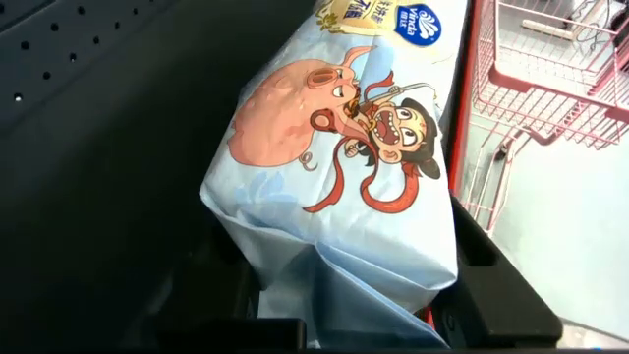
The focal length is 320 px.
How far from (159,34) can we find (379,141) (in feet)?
0.95

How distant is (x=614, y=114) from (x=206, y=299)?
2.858 feet

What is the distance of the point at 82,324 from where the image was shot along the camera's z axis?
17.1cm

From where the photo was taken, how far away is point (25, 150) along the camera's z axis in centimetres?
21.8

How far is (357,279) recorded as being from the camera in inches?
2.89

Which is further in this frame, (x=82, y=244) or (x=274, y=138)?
(x=82, y=244)

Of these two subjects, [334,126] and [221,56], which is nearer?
[334,126]

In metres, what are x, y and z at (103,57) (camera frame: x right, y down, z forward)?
(-0.176, -0.106, 0.273)

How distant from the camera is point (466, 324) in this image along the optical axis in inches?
2.96

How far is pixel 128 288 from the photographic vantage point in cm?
18.4

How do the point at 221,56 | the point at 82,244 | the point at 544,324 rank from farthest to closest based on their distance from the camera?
1. the point at 221,56
2. the point at 82,244
3. the point at 544,324

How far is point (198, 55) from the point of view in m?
0.29

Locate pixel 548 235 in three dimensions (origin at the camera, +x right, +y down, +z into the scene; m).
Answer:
(0.927, 0.207, 1.244)

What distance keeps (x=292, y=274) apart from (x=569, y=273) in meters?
1.48

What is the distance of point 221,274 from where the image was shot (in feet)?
0.26

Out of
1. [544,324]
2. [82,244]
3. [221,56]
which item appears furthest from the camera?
[221,56]

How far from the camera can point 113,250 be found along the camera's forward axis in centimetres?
19.3

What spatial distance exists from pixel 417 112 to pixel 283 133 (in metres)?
0.04

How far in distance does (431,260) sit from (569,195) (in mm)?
1686

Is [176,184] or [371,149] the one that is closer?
[371,149]

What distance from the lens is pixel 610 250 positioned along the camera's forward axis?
1243 mm

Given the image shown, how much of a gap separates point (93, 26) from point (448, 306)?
1.055 feet

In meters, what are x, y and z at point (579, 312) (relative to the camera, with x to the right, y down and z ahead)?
(0.918, 0.444, 1.092)
